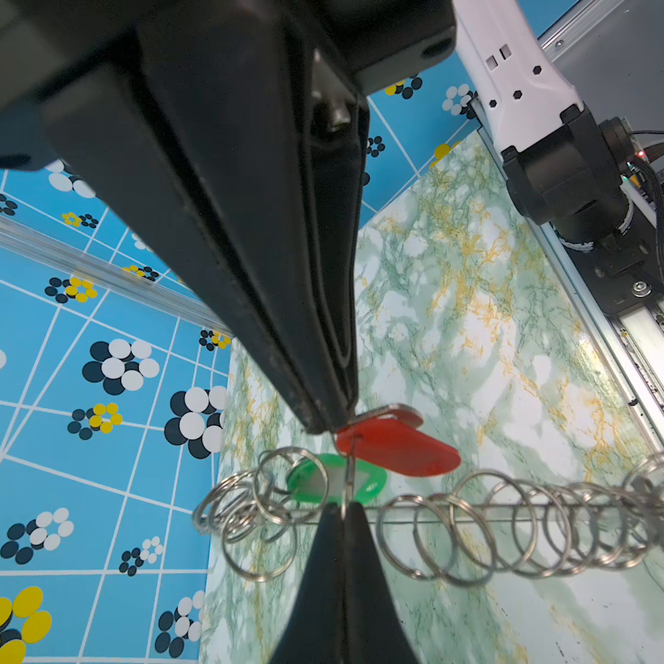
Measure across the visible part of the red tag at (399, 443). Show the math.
Real span ≈ 1.5 cm
Edge pixels: (390, 470), (407, 424)
Span in the image = √((407 - 390)² + (470 - 424)²) = 49 px
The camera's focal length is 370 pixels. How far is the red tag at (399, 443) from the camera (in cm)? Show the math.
Depth = focal length × real span / span in the image = 370 × 1.5 / 49 = 11.3 cm
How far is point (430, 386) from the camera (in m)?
0.469
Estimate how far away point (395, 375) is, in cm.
51.6
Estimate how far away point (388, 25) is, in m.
0.087
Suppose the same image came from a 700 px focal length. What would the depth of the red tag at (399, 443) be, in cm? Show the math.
Depth = focal length × real span / span in the image = 700 × 1.5 / 49 = 21.4 cm
